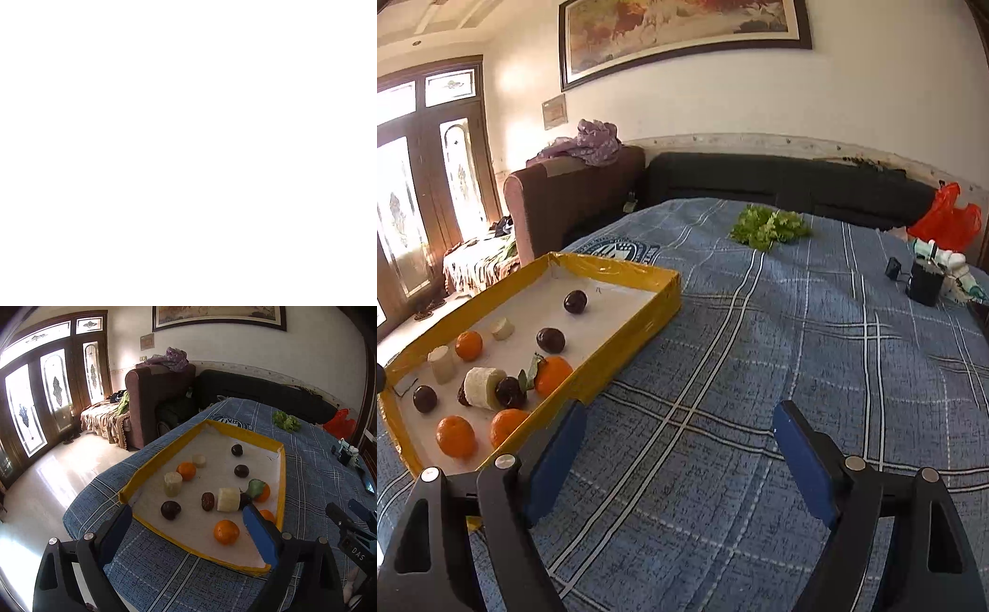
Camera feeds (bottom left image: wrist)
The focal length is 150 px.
| the brown armchair at (153, 400) camera depth | 127.0 centimetres |
| d(the yellow-rimmed tray at (282, 470), the surface at (269, 364)) | 164.6 centimetres |
| farther one between the surface at (170, 546) and the surface at (108, 370) | The surface at (108, 370) |
| the surface at (293, 389) behind the dark plum at (170, 509) (depth) | 88.4 centimetres |
| the yellow-rimmed tray at (282, 470) z-depth | 24.9 centimetres |
| depth of the surface at (89, 360) | 178.0 centimetres |
| depth reading for the surface at (241, 482) | 26.1 centimetres |
